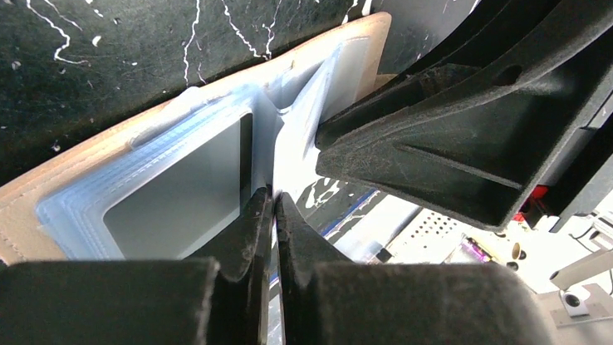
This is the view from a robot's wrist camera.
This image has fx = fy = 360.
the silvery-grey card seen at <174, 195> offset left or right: 32 millimetres to the left
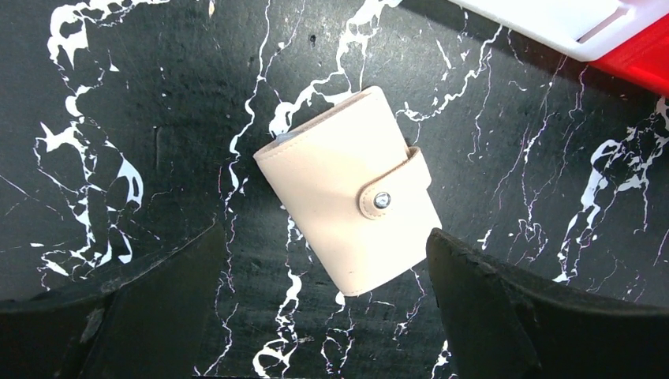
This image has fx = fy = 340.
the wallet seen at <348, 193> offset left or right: 13 millimetres to the right
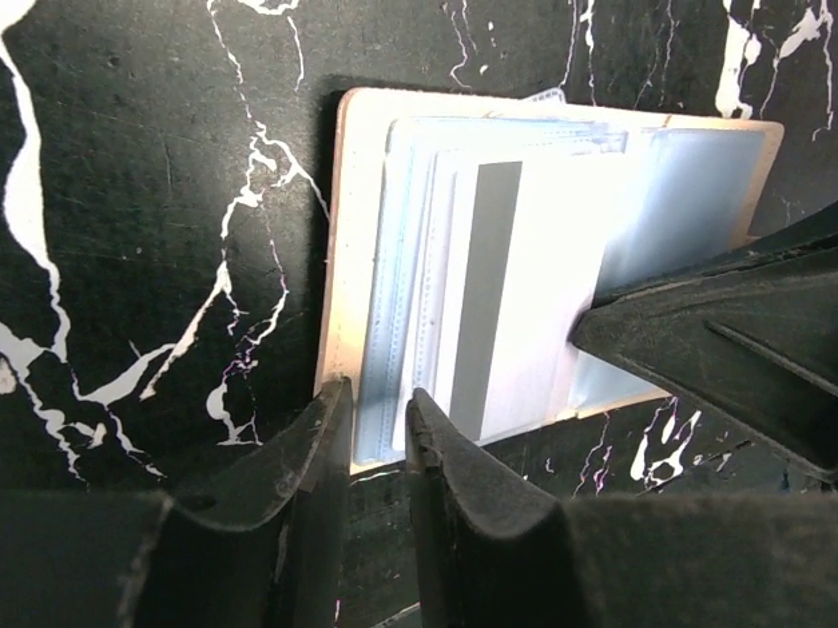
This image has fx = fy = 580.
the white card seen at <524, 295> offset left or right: 43 millimetres to the right
